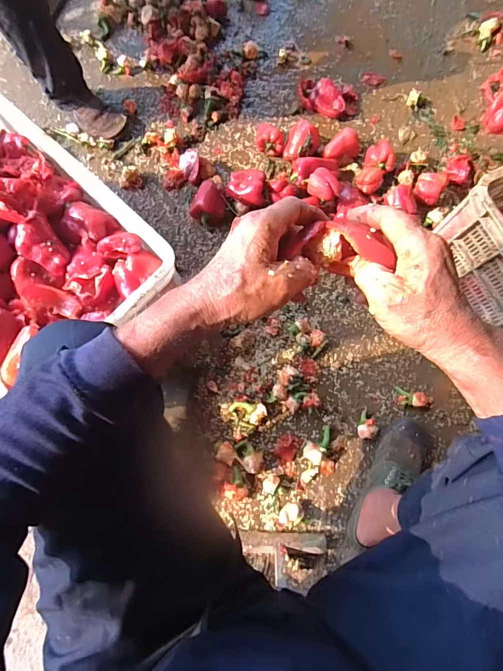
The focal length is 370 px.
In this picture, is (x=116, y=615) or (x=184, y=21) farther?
(x=184, y=21)

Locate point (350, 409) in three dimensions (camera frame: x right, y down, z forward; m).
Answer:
(0.210, 0.156, 0.788)

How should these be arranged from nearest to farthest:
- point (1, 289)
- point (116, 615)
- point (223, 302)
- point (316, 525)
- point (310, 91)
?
point (223, 302) < point (116, 615) < point (1, 289) < point (316, 525) < point (310, 91)

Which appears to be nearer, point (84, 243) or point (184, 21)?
point (84, 243)

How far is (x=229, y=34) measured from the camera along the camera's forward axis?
0.956 m

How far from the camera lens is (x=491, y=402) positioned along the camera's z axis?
282mm

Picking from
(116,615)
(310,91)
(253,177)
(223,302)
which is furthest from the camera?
(310,91)

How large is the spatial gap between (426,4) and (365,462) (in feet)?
3.876

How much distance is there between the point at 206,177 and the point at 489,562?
84.9 centimetres

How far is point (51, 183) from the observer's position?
0.618 m

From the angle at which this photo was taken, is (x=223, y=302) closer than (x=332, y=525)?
Yes

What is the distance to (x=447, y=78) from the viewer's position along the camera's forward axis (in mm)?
946

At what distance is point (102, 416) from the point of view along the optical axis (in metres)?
0.273

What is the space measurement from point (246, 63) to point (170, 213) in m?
0.447

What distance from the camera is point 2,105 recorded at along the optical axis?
0.627 m

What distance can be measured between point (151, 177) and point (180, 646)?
87.4cm

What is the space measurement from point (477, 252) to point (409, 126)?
1.444ft

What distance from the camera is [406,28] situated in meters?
0.974

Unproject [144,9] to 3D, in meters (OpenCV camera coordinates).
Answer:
(-0.269, -0.822, 0.940)

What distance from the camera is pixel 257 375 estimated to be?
79.2 centimetres

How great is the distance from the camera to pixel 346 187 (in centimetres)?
86.5

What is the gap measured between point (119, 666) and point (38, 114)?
1.089m

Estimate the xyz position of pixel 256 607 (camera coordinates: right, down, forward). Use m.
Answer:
(0.006, 0.293, 0.401)
